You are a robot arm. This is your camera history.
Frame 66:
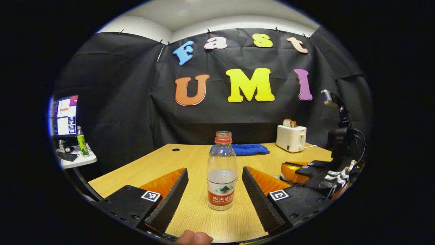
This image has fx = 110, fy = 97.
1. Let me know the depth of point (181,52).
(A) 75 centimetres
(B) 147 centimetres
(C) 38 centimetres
(A) 75 centimetres
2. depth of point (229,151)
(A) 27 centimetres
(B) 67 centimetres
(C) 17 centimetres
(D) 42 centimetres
(C) 17 centimetres
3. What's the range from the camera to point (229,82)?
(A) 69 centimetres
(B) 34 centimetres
(A) 69 centimetres
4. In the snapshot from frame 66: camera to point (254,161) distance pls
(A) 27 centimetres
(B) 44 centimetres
(B) 44 centimetres
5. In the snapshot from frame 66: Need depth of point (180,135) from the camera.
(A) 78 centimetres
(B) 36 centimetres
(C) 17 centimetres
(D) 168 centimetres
(A) 78 centimetres
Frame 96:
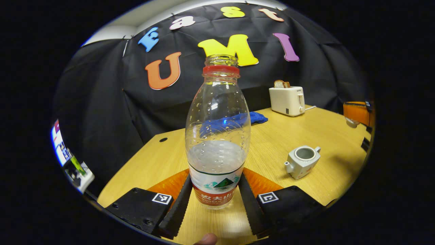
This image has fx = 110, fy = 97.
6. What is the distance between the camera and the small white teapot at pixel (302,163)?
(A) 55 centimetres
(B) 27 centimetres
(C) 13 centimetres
(C) 13 centimetres
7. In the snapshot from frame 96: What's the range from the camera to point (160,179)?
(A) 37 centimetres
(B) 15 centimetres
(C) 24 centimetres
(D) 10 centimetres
(C) 24 centimetres
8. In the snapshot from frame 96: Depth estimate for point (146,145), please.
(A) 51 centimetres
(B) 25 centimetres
(A) 51 centimetres
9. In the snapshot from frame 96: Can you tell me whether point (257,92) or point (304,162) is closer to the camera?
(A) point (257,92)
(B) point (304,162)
(B) point (304,162)
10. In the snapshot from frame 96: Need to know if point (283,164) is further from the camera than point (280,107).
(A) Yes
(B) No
(B) No
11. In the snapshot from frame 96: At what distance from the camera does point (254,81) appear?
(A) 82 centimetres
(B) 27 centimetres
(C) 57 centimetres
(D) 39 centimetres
(C) 57 centimetres
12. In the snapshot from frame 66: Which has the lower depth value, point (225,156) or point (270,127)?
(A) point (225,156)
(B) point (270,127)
(A) point (225,156)
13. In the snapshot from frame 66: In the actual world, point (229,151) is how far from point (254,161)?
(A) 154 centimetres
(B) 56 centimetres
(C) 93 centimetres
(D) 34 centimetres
(D) 34 centimetres
